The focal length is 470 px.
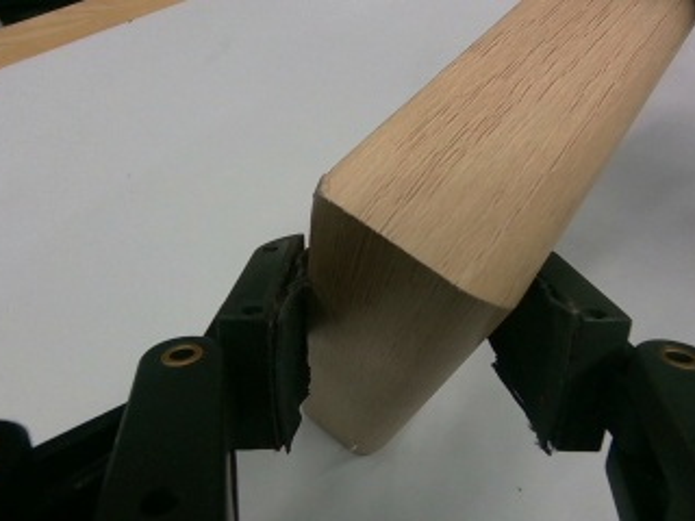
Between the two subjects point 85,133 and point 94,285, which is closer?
point 94,285

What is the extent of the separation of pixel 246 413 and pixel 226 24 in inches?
12.41

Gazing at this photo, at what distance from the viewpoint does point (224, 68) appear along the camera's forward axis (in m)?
0.292

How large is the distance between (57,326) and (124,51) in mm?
202

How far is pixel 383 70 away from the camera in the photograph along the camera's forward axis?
0.288 metres

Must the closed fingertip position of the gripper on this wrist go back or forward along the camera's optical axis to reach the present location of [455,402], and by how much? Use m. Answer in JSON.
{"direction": "forward", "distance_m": 0.054}

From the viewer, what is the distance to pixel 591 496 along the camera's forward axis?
0.489 feet

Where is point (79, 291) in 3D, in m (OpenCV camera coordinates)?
(-0.112, 0.013, 0.198)

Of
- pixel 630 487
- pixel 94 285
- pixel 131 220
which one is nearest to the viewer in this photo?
pixel 630 487

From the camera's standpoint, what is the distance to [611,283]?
19.6 cm

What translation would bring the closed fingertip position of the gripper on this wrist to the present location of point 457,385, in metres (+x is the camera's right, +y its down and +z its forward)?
(0.028, 0.038, 0.058)

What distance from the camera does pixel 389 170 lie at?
0.237 ft

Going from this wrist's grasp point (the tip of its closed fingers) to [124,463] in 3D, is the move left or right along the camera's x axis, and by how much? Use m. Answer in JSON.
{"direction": "left", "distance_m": 0.036}

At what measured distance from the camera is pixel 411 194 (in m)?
0.070

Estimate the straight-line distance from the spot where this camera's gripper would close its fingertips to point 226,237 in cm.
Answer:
12.2

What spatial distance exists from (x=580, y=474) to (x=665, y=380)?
0.114 metres

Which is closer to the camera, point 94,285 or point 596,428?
point 596,428

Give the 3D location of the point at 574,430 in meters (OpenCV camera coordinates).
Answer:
(0.035, 0.026, 0.071)

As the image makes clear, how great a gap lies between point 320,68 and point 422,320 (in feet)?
0.829

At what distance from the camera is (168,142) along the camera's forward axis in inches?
9.94

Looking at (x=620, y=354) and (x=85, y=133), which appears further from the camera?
(x=85, y=133)

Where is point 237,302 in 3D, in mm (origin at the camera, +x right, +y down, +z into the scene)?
(-18, 7, 76)

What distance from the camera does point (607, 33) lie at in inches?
3.75

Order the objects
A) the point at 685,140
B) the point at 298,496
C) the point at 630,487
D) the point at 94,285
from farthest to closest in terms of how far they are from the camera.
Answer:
the point at 685,140
the point at 94,285
the point at 298,496
the point at 630,487

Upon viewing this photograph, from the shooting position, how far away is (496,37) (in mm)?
92

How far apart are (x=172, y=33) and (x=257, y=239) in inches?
7.58
